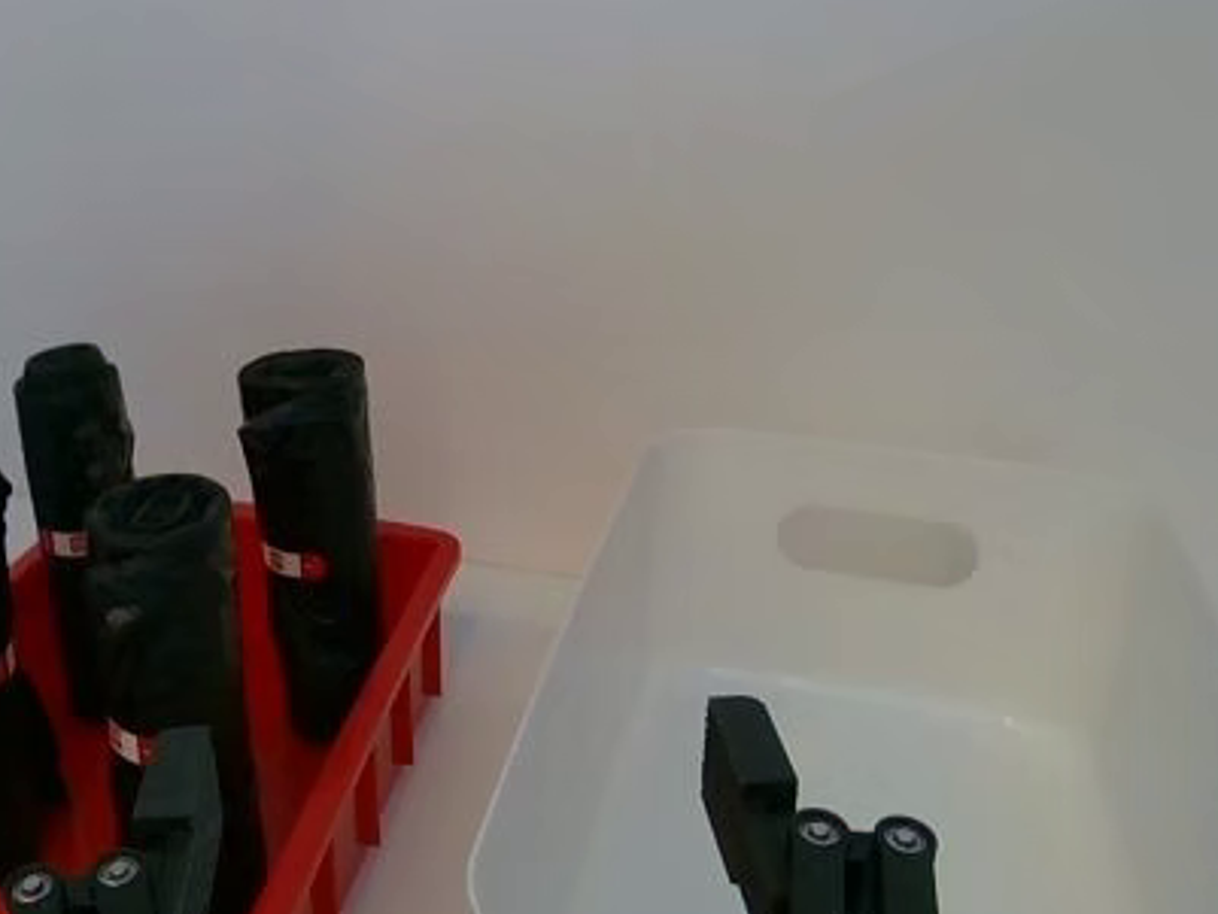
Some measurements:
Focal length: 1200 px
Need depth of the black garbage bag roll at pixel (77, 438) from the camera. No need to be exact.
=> Around 0.45 m
